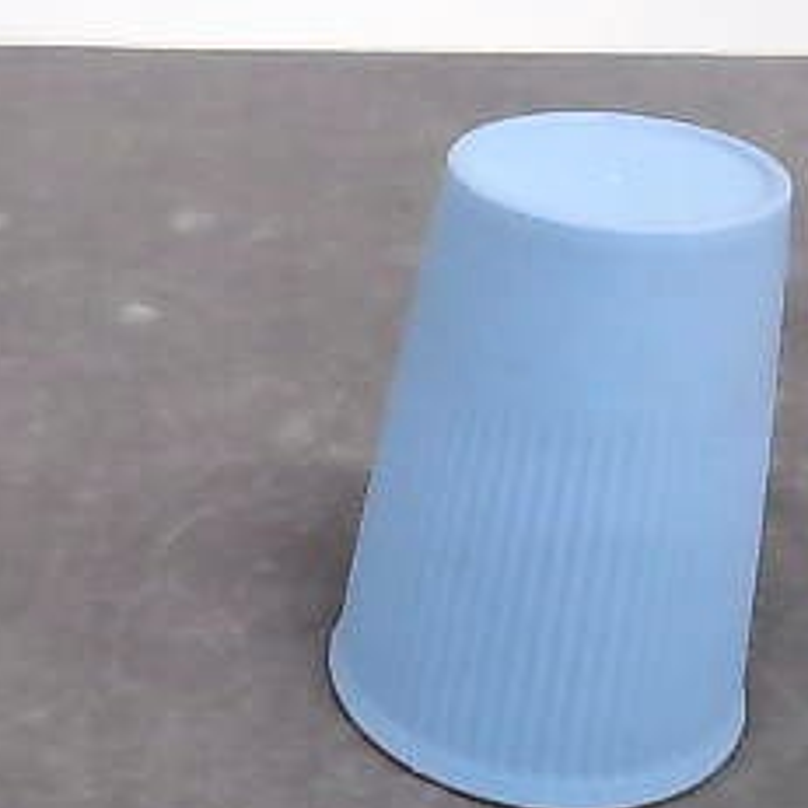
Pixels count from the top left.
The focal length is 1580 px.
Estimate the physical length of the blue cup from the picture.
12.7 centimeters

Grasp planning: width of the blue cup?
6.8 centimeters

